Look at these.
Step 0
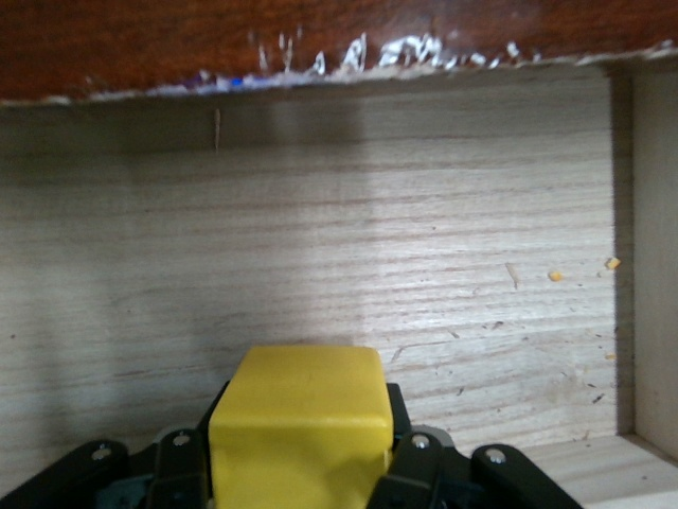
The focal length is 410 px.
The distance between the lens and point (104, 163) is 16.2 cm.
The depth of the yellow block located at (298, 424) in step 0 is 11.0 cm.
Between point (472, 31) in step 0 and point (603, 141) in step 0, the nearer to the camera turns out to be point (472, 31) in step 0.
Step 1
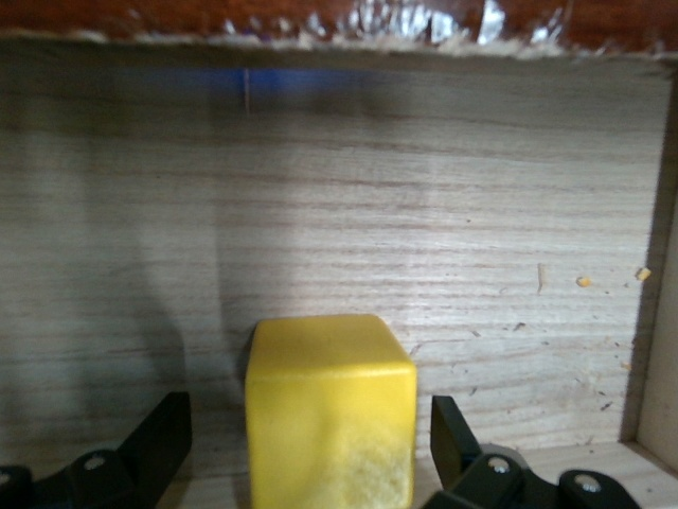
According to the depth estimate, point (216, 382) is 16.1 cm from the camera.
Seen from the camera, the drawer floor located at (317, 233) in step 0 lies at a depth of 17.2 cm.
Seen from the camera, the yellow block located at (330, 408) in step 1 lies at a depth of 11.7 cm.
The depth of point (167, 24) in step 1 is 6.1 cm.
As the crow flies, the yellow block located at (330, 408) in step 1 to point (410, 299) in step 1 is 6.5 cm.
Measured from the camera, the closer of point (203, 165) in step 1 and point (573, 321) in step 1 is point (203, 165) in step 1.
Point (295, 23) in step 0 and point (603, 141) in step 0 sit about 16.0 cm from each other.
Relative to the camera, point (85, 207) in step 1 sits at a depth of 14.4 cm.
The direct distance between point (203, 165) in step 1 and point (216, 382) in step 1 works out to 8.3 cm.
